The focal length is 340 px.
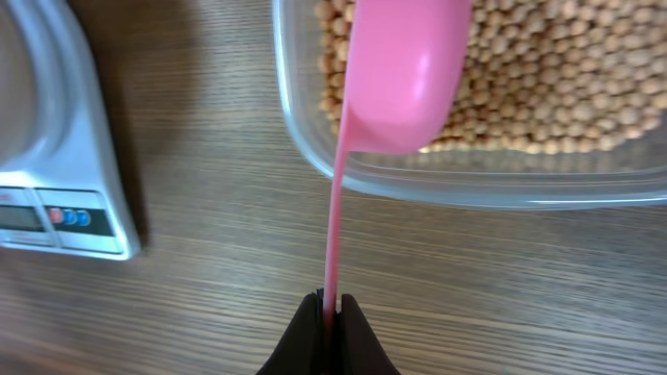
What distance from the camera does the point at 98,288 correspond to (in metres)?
0.30

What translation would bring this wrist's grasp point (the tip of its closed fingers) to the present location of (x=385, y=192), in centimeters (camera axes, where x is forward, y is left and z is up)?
(3.8, -2.2, 3.3)

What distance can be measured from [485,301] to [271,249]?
0.473ft

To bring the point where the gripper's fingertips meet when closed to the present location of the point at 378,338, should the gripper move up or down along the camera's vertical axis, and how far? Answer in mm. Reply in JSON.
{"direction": "down", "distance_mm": 72}

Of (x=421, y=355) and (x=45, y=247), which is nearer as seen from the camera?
(x=421, y=355)

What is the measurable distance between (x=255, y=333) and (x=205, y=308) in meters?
0.05

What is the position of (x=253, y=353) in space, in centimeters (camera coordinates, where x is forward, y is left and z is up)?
(27.4, 6.2, -13.6)

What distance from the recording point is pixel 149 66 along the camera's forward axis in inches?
8.90

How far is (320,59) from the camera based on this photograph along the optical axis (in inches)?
5.54

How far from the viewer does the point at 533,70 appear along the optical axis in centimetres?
14.5

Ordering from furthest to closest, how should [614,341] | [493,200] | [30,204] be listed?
[30,204] → [614,341] → [493,200]

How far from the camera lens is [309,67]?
134 millimetres

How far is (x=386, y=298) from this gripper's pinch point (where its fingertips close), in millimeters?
143

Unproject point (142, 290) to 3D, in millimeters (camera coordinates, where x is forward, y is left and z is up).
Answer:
(289, 161, -89)

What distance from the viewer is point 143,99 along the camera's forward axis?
0.770 feet

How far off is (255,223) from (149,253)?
0.346ft

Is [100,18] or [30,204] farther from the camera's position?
[30,204]

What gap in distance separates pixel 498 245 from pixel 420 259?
0.152 ft

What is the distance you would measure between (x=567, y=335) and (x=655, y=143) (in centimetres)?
13.3

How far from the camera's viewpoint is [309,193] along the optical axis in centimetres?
22.1

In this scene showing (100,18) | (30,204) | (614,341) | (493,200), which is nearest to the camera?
(493,200)

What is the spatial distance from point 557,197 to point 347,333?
9.1 cm

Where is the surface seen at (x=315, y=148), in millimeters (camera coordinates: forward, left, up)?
(133, 6, 15)

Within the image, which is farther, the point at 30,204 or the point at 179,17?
the point at 30,204

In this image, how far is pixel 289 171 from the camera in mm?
220

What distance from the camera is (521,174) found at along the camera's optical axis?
0.413 feet

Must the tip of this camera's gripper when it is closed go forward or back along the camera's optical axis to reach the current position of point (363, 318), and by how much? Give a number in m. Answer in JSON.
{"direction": "back", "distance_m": 0.017}
